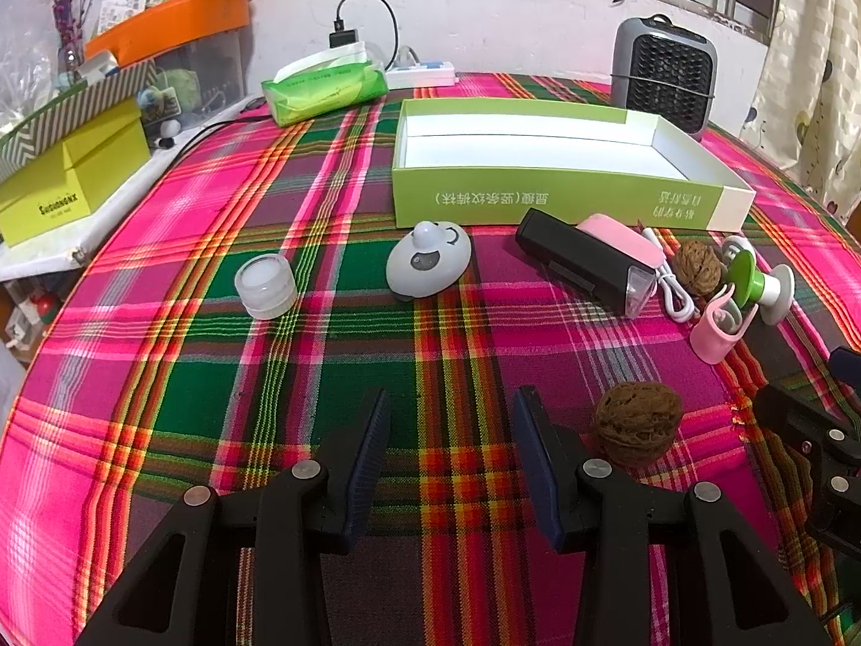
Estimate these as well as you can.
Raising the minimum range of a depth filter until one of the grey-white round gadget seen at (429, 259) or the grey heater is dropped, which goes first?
the grey-white round gadget
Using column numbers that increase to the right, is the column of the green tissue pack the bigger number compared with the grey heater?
no
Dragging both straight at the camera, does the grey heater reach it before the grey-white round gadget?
no
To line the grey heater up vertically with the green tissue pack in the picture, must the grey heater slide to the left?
yes
